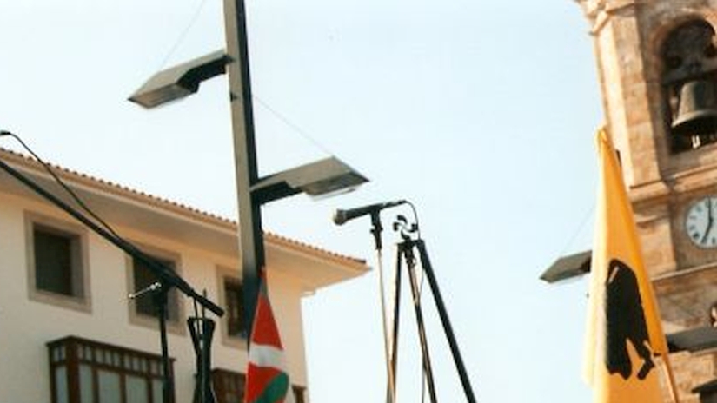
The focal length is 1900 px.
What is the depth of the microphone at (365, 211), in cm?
762.5
